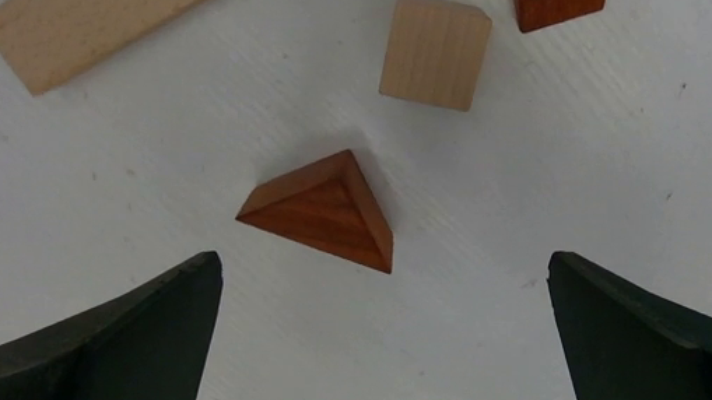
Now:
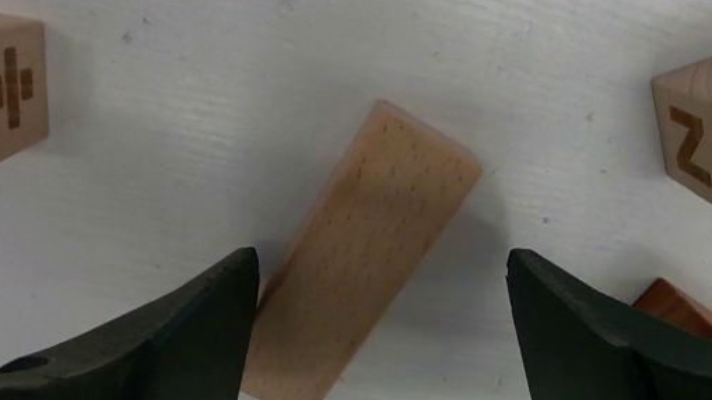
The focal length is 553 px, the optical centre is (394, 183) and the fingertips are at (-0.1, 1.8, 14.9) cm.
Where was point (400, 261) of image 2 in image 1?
[154, 8]
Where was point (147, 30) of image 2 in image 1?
out of view
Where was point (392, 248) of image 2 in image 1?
out of view
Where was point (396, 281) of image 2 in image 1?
[145, 24]
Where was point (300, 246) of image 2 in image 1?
out of view
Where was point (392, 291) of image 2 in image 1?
[139, 30]
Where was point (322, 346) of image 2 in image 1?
[69, 40]
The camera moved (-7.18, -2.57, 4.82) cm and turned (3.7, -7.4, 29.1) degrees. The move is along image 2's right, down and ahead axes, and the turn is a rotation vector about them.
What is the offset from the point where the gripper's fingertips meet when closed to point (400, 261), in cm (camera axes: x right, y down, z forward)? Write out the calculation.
In image 1: (154, 8)
Lens distortion: small
Without the rotation = (154, 8) rotated by (-3.7, 7.4, -29.1) degrees = (192, 165)
Parallax in x = 192 − 400 = -208 px
Pixels from centre = 192 − 394 = -202 px
Depth = (focal length × move right − pixels from centre × move ahead) / parallax = (553 × (-7.18) − (-202) × 4.82) / (-208) = (-3970.54 − (-973.64)) / (-208) = -2996.9 / (-208) = 14.4 cm
Right of the camera = (x − centre x) × depth / focal length = (400 − 394) × 14.4 / 553 = 0.2 cm
Down from the camera = (y − centre y) × depth / focal length = (261 − 183) × 14.4 / 553 = 2.0 cm
Offset = (right, down, depth) − fingertips = (0.2, 2.0, 14.4) − (-0.1, 1.8, 14.9) = (0.3, 0.2, -0.5) cm
If I closed now, would that point be between the fingertips? yes
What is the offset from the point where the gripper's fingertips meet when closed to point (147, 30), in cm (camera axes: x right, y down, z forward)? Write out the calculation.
In image 1: out of view, so can't triangulate
Depth ≈ 13.5 cm
Right of the camera = (x − centre x) × depth / focal length = (147 − 394) × 13.5 / 553 = -6.0 cm
Down from the camera = (y − centre y) × depth / focal length = (30 − 183) × 13.5 / 553 = -3.7 cm
Offset = (right, down, depth) − fingertips = (-6.0, -3.7, 13.5) − (-0.1, 1.8, 14.9) = (-5.9, -5.5, -1.4) cm
If I closed now, would that point be between the fingertips? no
